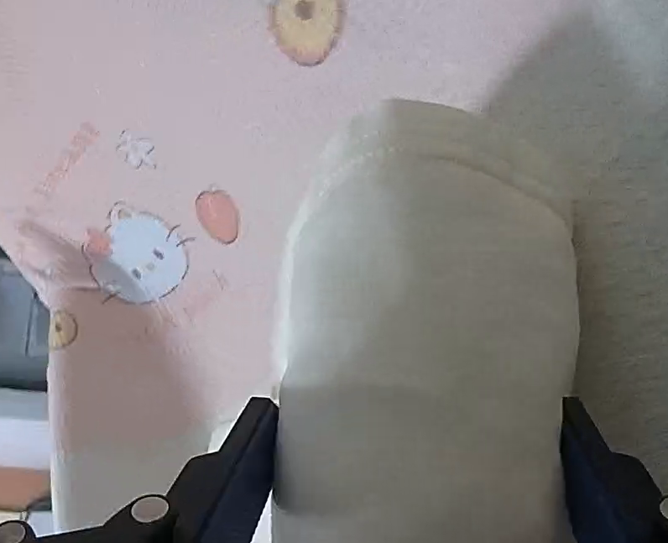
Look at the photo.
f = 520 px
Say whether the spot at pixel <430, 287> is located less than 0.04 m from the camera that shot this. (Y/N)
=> N
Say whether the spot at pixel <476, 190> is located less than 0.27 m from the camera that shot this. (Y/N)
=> Y
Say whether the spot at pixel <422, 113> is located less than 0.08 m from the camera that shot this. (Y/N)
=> N
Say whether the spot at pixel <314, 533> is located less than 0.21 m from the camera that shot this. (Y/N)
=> Y
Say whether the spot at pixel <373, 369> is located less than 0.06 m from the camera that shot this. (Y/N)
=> N
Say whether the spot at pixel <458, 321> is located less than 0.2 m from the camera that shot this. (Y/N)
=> Y
